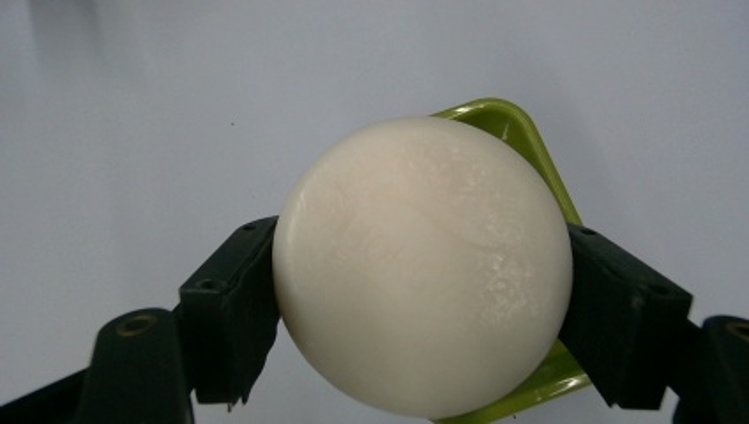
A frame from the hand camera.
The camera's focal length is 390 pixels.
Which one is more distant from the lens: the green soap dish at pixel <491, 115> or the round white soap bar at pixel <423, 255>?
The green soap dish is deeper.
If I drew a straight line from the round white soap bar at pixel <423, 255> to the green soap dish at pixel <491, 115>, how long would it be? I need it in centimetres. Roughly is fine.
That's roughly 13 cm.
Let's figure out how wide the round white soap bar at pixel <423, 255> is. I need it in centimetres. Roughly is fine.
I'd say 6 cm.
